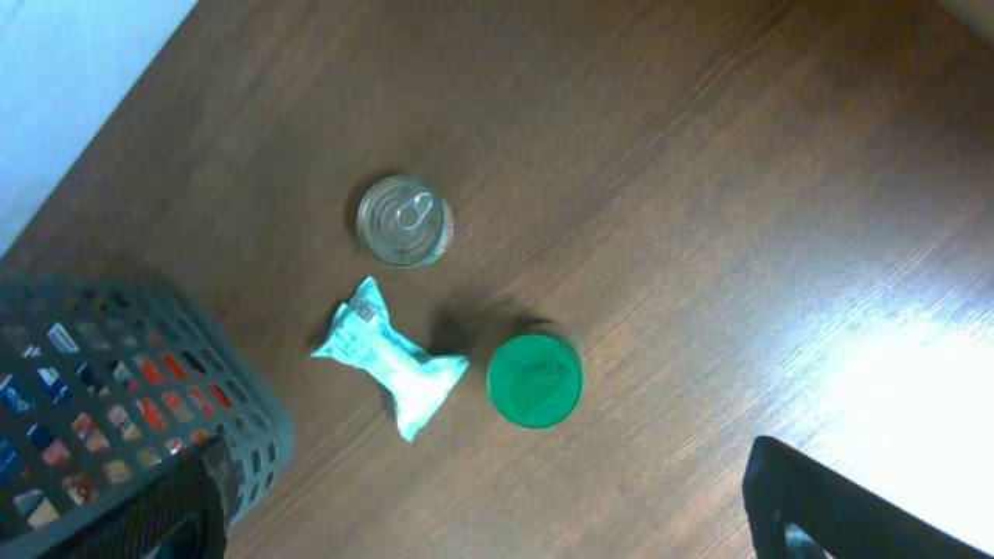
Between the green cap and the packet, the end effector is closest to the green cap.
